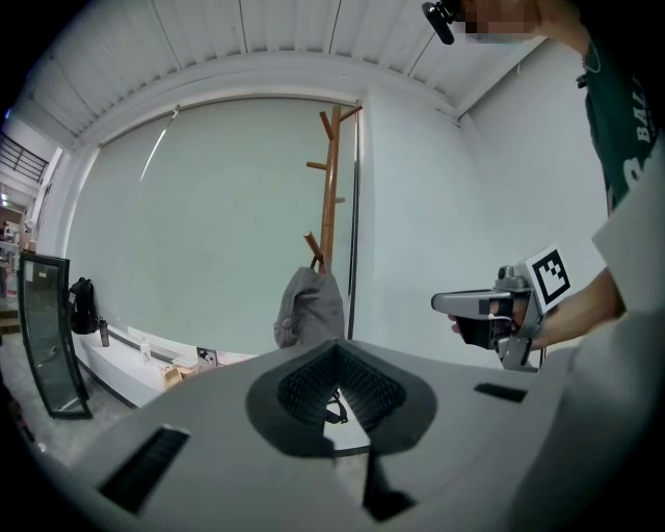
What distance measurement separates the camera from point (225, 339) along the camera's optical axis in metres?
0.78

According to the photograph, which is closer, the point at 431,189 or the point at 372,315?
the point at 372,315

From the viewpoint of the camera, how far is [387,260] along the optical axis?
70.3 centimetres

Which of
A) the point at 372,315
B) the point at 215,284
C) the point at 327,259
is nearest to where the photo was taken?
the point at 327,259

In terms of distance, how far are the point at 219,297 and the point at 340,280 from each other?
721mm

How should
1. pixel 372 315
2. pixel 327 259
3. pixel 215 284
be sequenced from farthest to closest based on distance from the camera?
pixel 215 284 → pixel 372 315 → pixel 327 259

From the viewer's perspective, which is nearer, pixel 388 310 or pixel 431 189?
pixel 388 310

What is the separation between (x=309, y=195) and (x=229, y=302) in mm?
795

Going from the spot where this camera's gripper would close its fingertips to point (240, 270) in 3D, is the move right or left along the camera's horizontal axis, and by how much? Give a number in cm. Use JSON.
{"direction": "left", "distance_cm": 54.4}

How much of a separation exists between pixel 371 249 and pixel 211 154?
1.26 meters

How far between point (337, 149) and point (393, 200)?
433 mm

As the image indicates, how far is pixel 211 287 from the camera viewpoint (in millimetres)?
776

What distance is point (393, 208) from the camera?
727mm

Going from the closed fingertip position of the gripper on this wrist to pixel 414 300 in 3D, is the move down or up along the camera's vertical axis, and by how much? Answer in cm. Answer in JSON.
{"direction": "down", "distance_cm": 12.2}

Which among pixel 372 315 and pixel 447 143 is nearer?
pixel 372 315

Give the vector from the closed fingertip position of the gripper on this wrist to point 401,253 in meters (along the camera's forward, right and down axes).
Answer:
(0.608, 0.314, -0.113)

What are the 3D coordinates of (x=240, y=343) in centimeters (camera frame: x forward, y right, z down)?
(79.1, -55.9, 46.5)

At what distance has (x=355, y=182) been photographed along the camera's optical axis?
0.94 metres

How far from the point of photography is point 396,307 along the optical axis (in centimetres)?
69.7

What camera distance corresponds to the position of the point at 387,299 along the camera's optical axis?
2.276ft

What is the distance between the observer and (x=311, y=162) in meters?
0.43

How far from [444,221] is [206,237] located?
1.41 meters

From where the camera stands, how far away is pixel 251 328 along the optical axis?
808 mm

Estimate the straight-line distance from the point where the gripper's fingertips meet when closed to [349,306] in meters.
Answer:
0.82

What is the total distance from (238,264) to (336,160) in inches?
29.51

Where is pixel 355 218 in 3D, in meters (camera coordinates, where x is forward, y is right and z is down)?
(0.928, 0.129, -0.285)

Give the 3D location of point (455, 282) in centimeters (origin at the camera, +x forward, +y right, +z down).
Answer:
(77.1, 69.7, 9.7)
